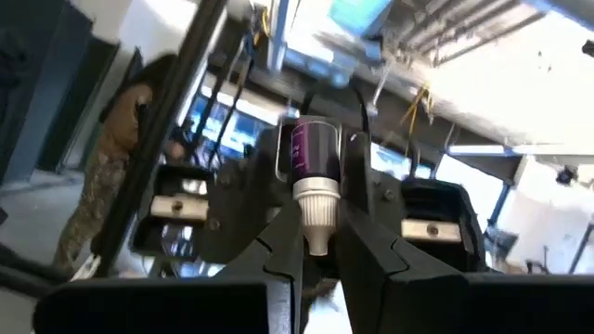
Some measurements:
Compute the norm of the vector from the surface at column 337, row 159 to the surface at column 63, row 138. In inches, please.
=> 156 in
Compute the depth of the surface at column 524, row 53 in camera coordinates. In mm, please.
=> 2947 mm
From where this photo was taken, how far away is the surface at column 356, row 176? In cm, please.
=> 10 cm
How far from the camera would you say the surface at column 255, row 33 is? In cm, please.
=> 397 cm
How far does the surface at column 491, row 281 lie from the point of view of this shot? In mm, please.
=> 36 mm
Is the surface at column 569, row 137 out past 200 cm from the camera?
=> yes
